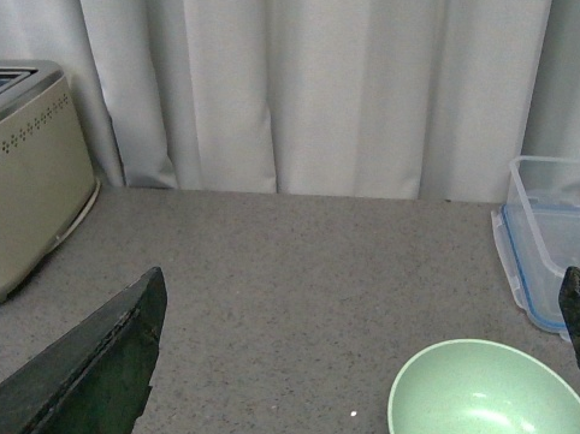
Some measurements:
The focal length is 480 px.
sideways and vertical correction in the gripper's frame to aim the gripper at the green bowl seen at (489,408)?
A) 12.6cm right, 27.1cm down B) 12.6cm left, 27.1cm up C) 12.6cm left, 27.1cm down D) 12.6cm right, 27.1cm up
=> A
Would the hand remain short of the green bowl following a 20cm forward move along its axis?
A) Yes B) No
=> B
